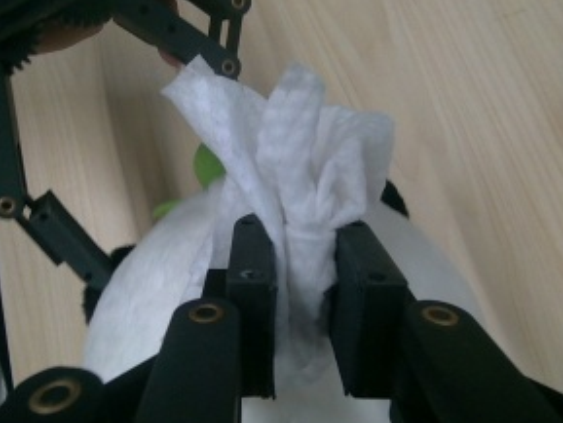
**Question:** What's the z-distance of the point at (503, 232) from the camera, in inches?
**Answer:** Somewhere near 8.8 inches.

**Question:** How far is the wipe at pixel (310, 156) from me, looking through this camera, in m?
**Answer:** Approximately 0.095 metres.

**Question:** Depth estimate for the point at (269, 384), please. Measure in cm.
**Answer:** Its depth is about 7.8 centimetres.

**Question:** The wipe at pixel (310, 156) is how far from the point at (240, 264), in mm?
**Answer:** roughly 30 millimetres

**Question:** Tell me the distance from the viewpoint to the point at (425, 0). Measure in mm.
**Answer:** I'd estimate 259 millimetres.

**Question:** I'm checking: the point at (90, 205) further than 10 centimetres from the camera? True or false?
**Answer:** true

